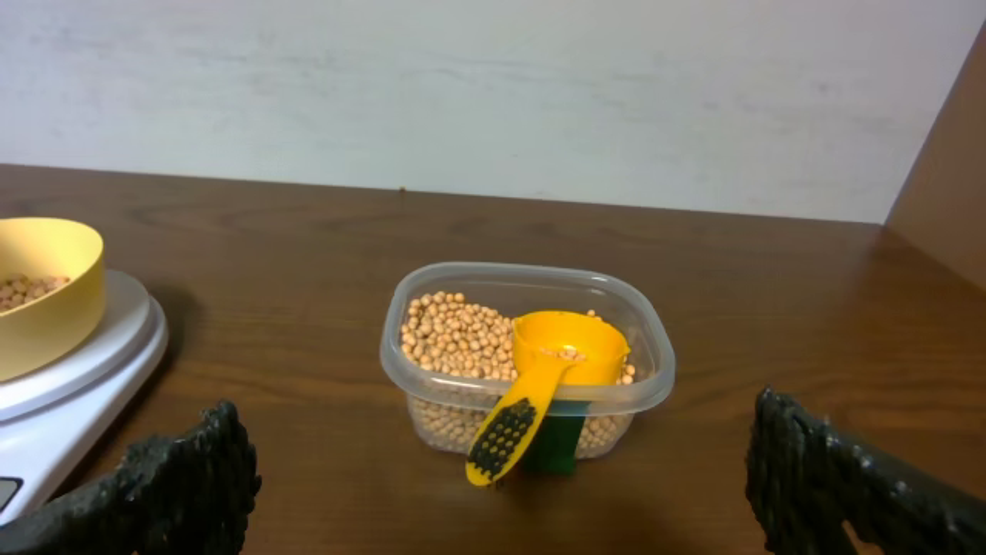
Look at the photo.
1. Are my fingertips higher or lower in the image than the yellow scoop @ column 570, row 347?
Lower
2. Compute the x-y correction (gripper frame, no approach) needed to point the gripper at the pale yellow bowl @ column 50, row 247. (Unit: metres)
0.274m left; 0.041m down
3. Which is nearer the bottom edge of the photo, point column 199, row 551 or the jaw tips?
Point column 199, row 551
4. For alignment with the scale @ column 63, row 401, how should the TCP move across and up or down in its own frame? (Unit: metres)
0.229m left; 0.101m down
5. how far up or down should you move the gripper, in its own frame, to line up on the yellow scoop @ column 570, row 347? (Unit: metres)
0.097m down
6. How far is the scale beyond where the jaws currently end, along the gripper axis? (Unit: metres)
0.140m
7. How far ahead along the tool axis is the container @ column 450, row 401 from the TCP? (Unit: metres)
0.119m
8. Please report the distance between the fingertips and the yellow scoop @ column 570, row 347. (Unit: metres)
0.219m
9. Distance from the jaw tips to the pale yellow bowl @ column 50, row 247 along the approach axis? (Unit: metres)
0.214m
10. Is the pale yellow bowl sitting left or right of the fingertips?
Left
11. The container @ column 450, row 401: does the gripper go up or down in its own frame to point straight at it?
Down
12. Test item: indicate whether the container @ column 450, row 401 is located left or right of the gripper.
Left
